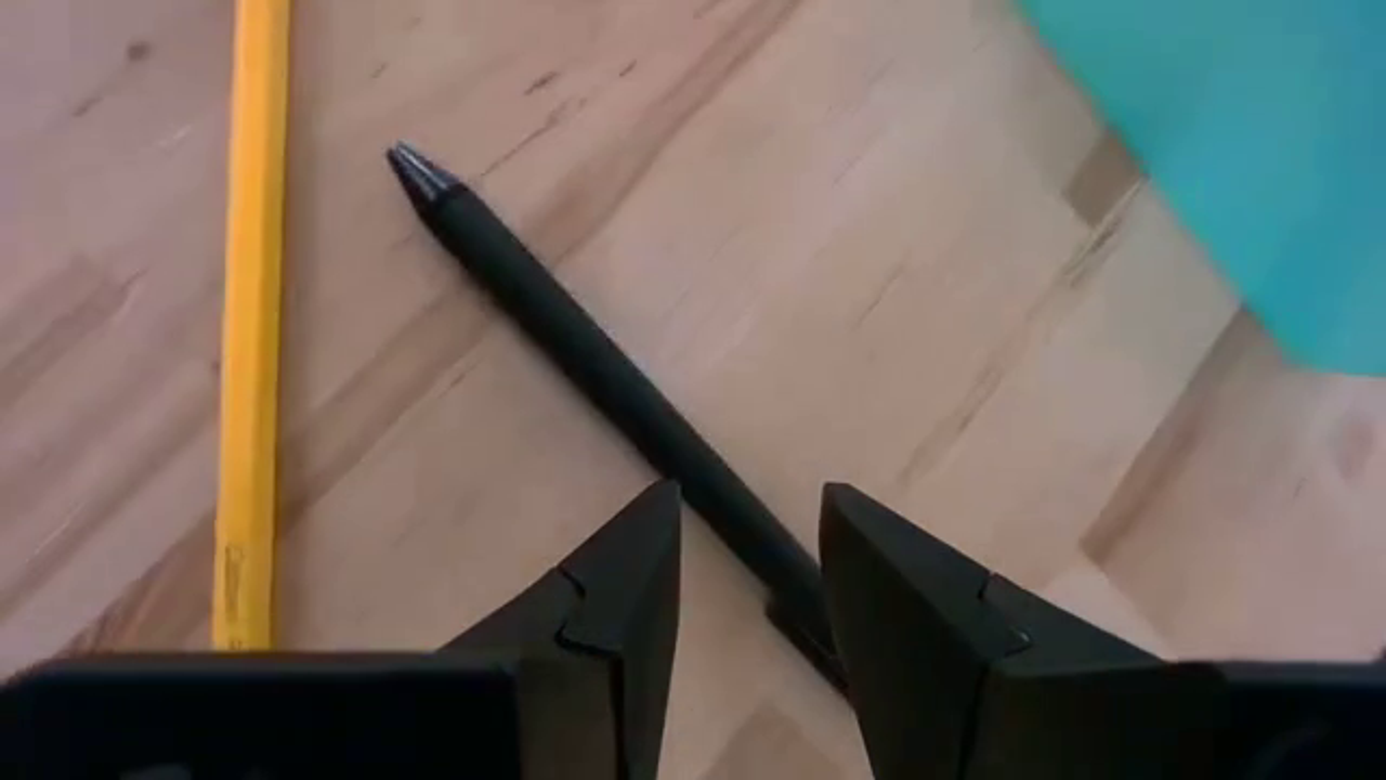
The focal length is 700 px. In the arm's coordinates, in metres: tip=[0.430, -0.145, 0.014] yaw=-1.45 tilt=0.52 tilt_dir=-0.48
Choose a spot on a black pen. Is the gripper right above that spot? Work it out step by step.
Black pen: pixel (585, 356)
Going straight down, the gripper lands at: (724, 509)
Error right in the picture ≈ -0.025 m
Error up in the picture ≈ 0.026 m
Picture right, in the arm's axes = (cos(yaw), sin(yaw)) = (cos(-1.45), sin(-1.45)) = (0.121, -0.993)
Picture up, in the arm's axes = (-sin(yaw), cos(yaw)) = (0.993, 0.121)
Move = error right * picture right + error up * picture up = -0.025 * (0.121, -0.993) + 0.026 * (0.993, 0.121) = (0.023, 0.028) m
Goal = tip + move = (0.430, -0.145) + (0.023, 0.028) = (0.453, -0.117) m
Length of the move = sqrt(0.023^2 + 0.028^2) = 0.036 m
Lined up (within 0.02 m)? 0.036 >= 0.02, so no
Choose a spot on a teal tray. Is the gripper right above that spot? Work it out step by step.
Teal tray: pixel (1235, 150)
Going straight down, the gripper lands at: (724, 509)
Error right in the picture ≈ 0.107 m
Error up in the picture ≈ 0.072 m
Picture right, in the arm's axes = (cos(yaw), sin(yaw)) = (cos(-1.45), sin(-1.45)) = (0.121, -0.993)
Picture up, in the arm's axes = (-sin(yaw), cos(yaw)) = (0.993, 0.121)
Move = error right * picture right + error up * picture up = 0.107 * (0.121, -0.993) + 0.072 * (0.993, 0.121) = (0.084, -0.098) m
Goal = tip + move = (0.430, -0.145) + (0.084, -0.098) = (0.514, -0.243) m
Length of the move = sqrt(0.084^2 + (-0.098)^2) = 0.129 m
Lined up (within 0.02 m)? 0.129 >= 0.02, so no
